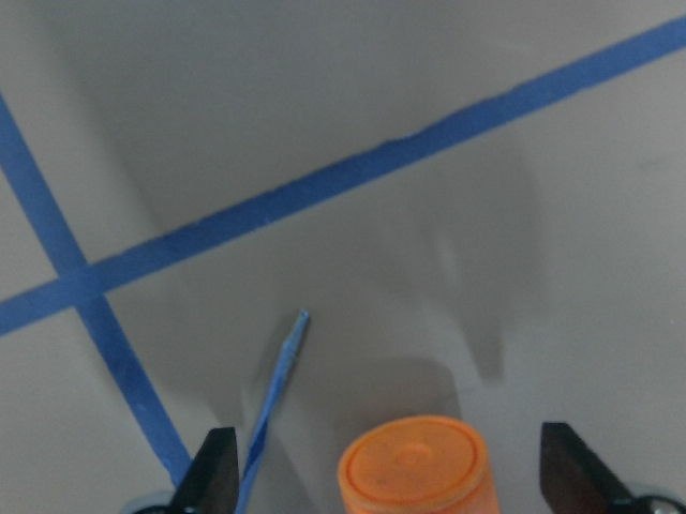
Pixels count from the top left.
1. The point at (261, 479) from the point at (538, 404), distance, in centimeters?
Straight-line distance, the point at (261, 479) to the point at (538, 404): 10.1 centimeters.
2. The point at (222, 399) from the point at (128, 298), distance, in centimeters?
Straight-line distance, the point at (222, 399) to the point at (128, 298): 4.5 centimeters.
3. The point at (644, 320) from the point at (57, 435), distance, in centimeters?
Straight-line distance, the point at (644, 320) to the point at (57, 435): 20.4 centimeters.
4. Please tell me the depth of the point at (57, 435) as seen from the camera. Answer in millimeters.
The camera sees the point at (57, 435) at a depth of 160 millimeters.
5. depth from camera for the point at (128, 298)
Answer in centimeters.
Relative to the camera, the point at (128, 298) sits at a depth of 15.6 centimeters.
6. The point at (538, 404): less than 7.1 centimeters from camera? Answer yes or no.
No
